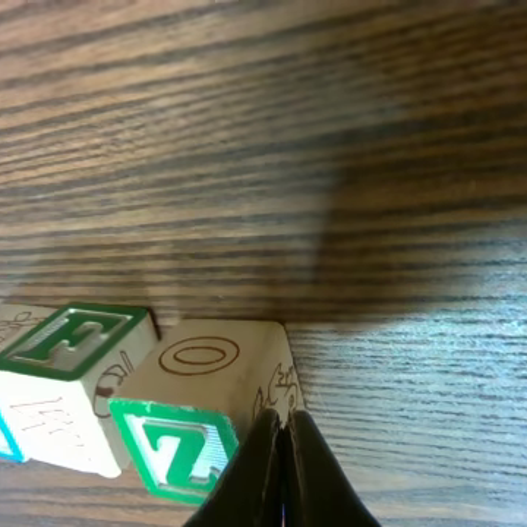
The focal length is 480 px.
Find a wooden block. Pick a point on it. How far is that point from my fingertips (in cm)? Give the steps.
Where the fingertips would meet: pixel (280, 436), depth ≈ 9.5 cm
Wooden block: pixel (56, 374), depth ≈ 10.4 cm
Forward = object depth - fingertip depth = 10.4 - 9.5 = 0.9 cm
Right of the fingertips ≈ -4.9 cm
Down from the fingertips ≈ -1.0 cm
Distance = √(forward² + right² + down²) = √(0.9² + (-4.9)² + (-1.0)²) = 5.1 cm
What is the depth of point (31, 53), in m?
0.101
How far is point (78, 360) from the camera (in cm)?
10.8
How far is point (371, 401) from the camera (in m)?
0.114
